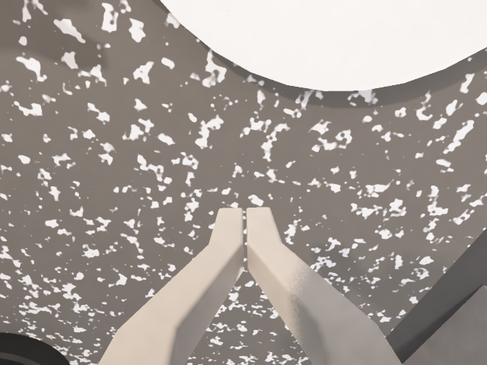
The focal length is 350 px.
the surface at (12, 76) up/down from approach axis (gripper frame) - 3 cm up
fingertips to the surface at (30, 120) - 15 cm
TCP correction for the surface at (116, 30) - 6 cm left, 5 cm up
